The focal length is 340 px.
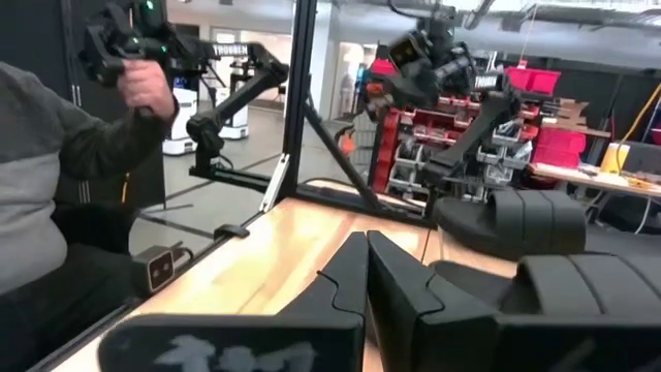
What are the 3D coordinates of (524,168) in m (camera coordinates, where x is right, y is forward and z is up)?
(1.286, 2.214, 0.126)

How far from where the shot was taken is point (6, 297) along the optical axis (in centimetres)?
61.3

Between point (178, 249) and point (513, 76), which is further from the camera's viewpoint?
point (513, 76)

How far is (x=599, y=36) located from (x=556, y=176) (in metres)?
2.971

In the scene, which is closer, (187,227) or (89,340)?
(89,340)

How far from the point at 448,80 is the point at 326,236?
35.4 cm

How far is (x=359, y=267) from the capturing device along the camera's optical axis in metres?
0.077

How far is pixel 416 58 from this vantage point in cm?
52.4

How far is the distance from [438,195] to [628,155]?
2.375 meters

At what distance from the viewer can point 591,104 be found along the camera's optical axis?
3562mm

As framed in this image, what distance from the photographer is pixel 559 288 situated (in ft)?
0.588

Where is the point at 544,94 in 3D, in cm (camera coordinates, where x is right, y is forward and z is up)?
(132.2, 205.1, 57.8)

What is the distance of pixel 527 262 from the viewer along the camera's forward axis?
0.693 feet

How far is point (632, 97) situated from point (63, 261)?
15.645 ft

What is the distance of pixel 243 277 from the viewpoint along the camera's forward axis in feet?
1.621

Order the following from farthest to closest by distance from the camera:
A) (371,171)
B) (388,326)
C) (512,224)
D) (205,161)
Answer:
(371,171) > (205,161) > (512,224) > (388,326)

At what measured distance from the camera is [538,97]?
81.65 inches
